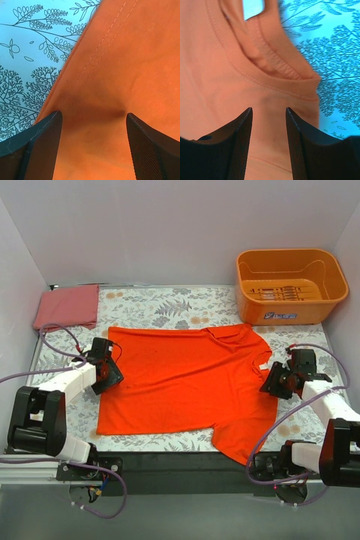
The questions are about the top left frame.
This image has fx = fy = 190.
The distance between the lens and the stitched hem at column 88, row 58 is 13 cm.
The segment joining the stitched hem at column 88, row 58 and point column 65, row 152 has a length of 9 cm.
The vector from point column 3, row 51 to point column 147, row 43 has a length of 10 cm.
